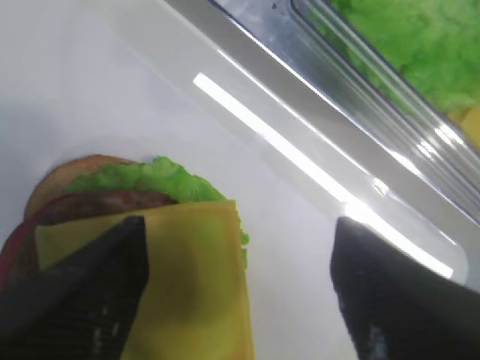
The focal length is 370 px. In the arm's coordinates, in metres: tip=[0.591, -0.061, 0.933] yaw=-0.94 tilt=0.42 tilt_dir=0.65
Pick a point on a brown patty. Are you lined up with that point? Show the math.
Brown patty: pixel (80, 205)
Going straight down, the gripper lands at: (240, 225)
Gap right in the image ≈ -0.075 m
Gap up in the image ≈ 0.010 m
Image right, in the arm's axes = (cos(yaw), sin(yaw)) = (cos(-0.94), sin(-0.94)) = (0.590, -0.808)
Image up, in the arm's axes = (-sin(yaw), cos(yaw)) = (0.808, 0.590)
Move = gap right × image right + gap up × image up = -0.075 × (0.590, -0.808) + 0.010 × (0.808, 0.590) = (-0.036, 0.067) m
Target = tip + move = (0.591, -0.061) + (-0.036, 0.067) = (0.555, 0.006) m
Distance to move = √((-0.036)² + 0.067²) = 0.076 m
Lined up (within 0.02 m)? 0.076 ≥ 0.02, so no
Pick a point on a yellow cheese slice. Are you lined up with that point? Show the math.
Yellow cheese slice: pixel (192, 315)
Going straight down, the gripper lands at: (240, 225)
Gap right in the image ≈ -0.022 m
Gap up in the image ≈ -0.041 m
Image right, in the arm's axes = (cos(yaw), sin(yaw)) = (cos(-0.94), sin(-0.94)) = (0.590, -0.808)
Image up, in the arm's axes = (-sin(yaw), cos(yaw)) = (0.808, 0.590)
Move = gap right × image right + gap up × image up = -0.022 × (0.590, -0.808) + (-0.041) × (0.808, 0.590) = (-0.046, -0.006) m
Target = tip + move = (0.591, -0.061) + (-0.046, -0.006) = (0.545, -0.067) m
Distance to move = √((-0.046)² + (-0.006)²) = 0.046 m
Lined up (within 0.02 m)? 0.046 ≥ 0.02, so no
